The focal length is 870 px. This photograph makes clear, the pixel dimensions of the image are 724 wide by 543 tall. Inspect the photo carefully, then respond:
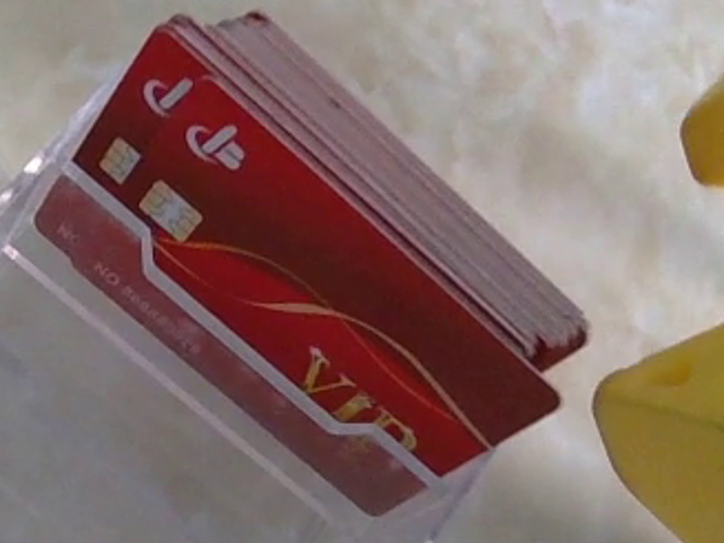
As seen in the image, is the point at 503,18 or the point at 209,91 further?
the point at 503,18

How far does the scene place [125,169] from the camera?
158mm

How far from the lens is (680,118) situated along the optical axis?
0.34 meters

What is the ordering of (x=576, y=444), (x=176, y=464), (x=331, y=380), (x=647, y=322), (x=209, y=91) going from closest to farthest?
(x=209, y=91) < (x=331, y=380) < (x=176, y=464) < (x=576, y=444) < (x=647, y=322)

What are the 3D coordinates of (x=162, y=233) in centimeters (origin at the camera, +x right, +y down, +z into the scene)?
(-3.7, -0.7, 16.2)

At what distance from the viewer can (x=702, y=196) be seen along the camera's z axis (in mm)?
331

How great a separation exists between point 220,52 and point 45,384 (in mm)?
91

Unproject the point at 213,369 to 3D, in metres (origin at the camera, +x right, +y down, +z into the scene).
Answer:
(-0.030, 0.020, 0.175)

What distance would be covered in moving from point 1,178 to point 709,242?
9.45 inches

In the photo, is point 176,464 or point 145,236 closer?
point 145,236

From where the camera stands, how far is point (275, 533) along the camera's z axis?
0.21 meters

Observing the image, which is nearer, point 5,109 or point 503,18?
point 5,109

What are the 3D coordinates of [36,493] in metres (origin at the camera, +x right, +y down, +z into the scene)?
(-0.073, 0.049, 0.184)

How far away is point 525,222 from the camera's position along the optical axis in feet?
0.94

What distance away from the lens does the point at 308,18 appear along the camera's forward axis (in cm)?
26.9

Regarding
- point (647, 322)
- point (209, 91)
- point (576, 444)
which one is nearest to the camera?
point (209, 91)

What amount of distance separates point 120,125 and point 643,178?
0.21 meters

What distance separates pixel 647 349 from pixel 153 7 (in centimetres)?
18.5

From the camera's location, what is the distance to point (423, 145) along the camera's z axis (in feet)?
0.90

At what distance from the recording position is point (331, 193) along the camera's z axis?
0.492 feet

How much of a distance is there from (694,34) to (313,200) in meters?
0.26

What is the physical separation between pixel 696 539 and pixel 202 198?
0.10 meters

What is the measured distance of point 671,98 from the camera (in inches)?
13.41
